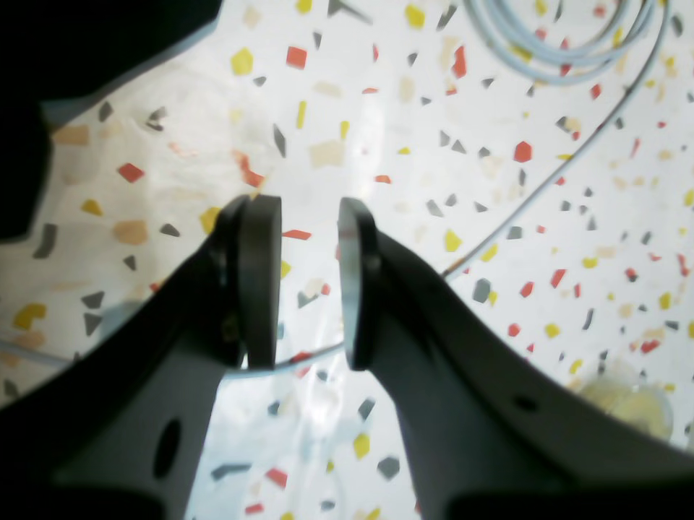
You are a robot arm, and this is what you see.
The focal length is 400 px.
* **estimated depth of the spot at pixel column 677, row 308:** 306 millimetres
* **estimated depth of the spot at pixel column 564, row 223:** 256 millimetres
* **measured distance the spot at pixel column 113, row 261 to the spot at pixel column 84, row 196:** 29 millimetres
* **the spot at pixel column 382, row 417 depth value:** 220 millimetres
* **camera proximity the spot at pixel column 290, row 341 vs the spot at pixel column 84, row 196:** the spot at pixel column 84, row 196
* **more remote of the spot at pixel column 113, row 261 and the spot at pixel column 457, row 133:** the spot at pixel column 457, row 133
* **measured distance the spot at pixel column 564, row 223 to the spot at pixel column 290, row 341:** 181 millimetres
